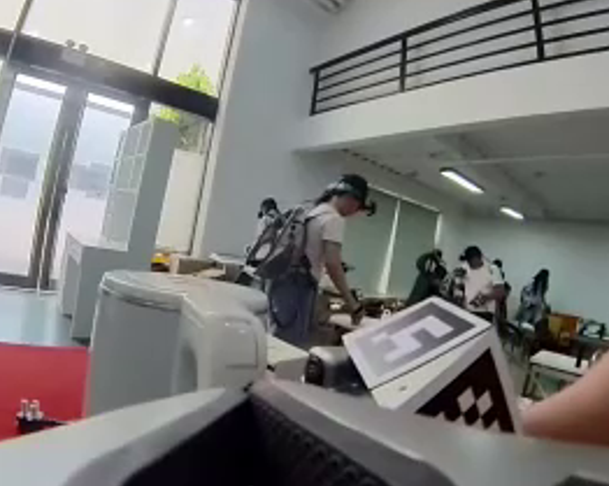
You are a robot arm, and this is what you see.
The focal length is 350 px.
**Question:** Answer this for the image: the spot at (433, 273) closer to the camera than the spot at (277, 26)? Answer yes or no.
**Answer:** yes

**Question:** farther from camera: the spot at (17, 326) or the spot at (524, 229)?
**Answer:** the spot at (524, 229)

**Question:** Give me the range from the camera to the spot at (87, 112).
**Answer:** 3.2 m

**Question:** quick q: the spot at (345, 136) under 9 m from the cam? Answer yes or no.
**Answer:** yes

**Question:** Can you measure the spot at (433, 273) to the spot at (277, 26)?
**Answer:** 4.0 m

